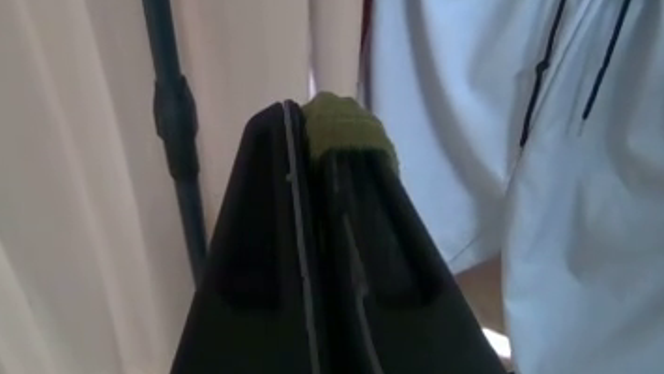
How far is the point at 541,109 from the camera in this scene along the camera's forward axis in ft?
1.98

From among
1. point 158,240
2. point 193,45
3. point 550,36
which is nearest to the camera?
point 550,36

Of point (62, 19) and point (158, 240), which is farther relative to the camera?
point (158, 240)

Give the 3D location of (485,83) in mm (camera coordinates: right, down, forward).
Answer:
(152, -107, 642)

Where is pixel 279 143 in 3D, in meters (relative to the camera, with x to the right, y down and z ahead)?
(-0.010, -0.008, 0.112)

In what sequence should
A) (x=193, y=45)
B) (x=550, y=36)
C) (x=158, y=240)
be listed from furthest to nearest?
(x=158, y=240) → (x=193, y=45) → (x=550, y=36)

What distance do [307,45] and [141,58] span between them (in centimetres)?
17.7

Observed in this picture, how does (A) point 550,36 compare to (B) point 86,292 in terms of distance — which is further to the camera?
(B) point 86,292

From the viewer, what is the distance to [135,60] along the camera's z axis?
2.037 feet

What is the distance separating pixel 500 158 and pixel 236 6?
1.062ft

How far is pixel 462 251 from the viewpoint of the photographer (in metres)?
0.85

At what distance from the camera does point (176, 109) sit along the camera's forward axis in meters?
0.46

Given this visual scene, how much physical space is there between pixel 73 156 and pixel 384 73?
0.39 metres

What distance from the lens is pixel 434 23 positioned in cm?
62.2

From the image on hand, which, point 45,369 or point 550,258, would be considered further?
point 45,369

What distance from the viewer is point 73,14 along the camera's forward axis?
1.771 ft

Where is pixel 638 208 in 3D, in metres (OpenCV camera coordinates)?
(0.286, 0.019, 0.618)

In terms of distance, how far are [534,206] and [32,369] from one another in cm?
80.7

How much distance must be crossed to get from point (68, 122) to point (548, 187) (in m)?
0.54

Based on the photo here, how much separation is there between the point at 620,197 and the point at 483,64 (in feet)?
0.60

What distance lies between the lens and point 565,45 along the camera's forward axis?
1.809ft

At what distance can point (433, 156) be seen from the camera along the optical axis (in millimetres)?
757

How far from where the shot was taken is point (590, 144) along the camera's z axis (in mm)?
610
